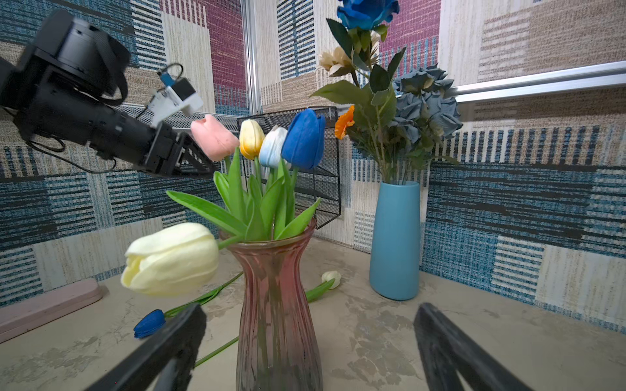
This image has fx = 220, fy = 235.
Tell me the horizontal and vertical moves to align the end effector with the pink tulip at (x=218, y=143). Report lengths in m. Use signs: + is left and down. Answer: (0.089, -0.030)
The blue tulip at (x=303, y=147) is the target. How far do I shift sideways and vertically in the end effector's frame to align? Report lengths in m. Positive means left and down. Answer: (0.003, -0.037)
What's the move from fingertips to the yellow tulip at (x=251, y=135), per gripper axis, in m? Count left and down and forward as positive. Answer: (0.066, -0.027, 0.201)
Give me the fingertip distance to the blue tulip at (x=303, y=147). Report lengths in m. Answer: 0.121
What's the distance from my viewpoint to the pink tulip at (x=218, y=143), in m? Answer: 0.221
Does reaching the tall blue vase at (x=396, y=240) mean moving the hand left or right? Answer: right
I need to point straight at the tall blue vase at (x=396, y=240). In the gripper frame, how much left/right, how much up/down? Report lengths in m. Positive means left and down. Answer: (-0.168, 0.176)
